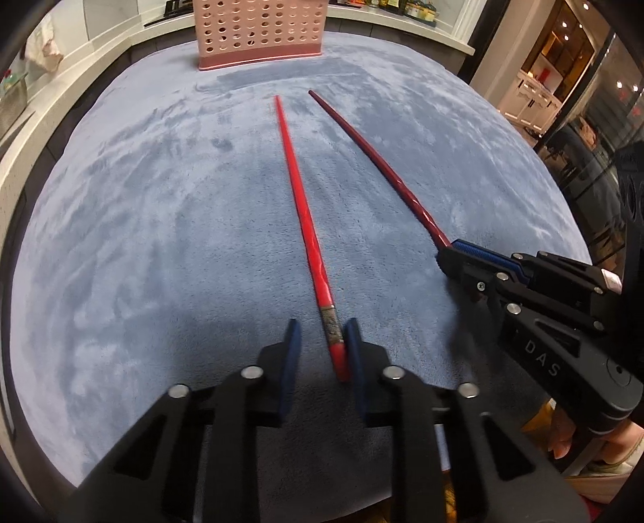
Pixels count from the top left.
> Please compare the point at 385,250 and the point at 364,113 and say which is nearer to the camera.
the point at 385,250
> I need to know which is nearer the camera, the point at 223,82 or the point at 199,406.
the point at 199,406
> Check: the point at 436,132 nearer than 90 millimeters to camera? Write 1 for yes and 0 for no.
0
> Taking depth into account, what's the distance between the point at 436,132 and the point at 223,82? Report lengths in mm.
243 millimeters
> how far is it the point at 211,320 to the point at 364,113
Report lengths in mm.
216 millimeters
> How far does the point at 373,432 sit from the point at 199,406? Report lengths in mm.
85 millimeters
